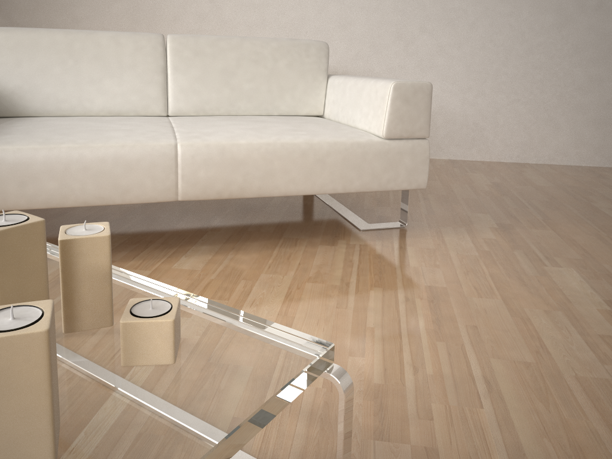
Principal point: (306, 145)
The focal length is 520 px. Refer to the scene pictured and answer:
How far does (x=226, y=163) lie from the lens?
1661 mm

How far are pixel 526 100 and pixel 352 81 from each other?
6.15 feet

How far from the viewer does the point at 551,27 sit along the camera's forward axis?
11.1 ft

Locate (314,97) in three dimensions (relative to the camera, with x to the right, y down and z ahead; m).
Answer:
(0.04, -0.22, 2.36)

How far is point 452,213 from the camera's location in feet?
7.46

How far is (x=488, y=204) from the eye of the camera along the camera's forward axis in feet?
8.01

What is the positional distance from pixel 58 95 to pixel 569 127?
3075 mm

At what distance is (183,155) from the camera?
162cm

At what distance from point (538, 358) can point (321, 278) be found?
0.62 meters

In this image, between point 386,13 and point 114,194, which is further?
point 386,13

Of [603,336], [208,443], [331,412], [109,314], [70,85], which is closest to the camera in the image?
[208,443]

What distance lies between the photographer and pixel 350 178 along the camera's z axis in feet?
5.90

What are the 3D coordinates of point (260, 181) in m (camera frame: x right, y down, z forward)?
(-0.15, 0.12, 1.70)

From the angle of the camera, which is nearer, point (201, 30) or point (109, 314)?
point (109, 314)

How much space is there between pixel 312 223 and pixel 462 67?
6.38ft

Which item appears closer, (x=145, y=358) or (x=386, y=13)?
(x=145, y=358)

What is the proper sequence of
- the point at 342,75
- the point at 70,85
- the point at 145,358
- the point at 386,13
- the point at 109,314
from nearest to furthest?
the point at 145,358, the point at 109,314, the point at 70,85, the point at 342,75, the point at 386,13

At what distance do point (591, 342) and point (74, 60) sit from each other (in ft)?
6.44

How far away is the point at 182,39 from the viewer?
222cm

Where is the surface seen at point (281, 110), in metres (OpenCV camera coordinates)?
(-0.11, -0.15, 2.31)

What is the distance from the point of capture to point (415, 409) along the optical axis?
0.97 m

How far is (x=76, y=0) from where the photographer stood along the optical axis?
12.5 ft

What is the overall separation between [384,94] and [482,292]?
0.72 meters
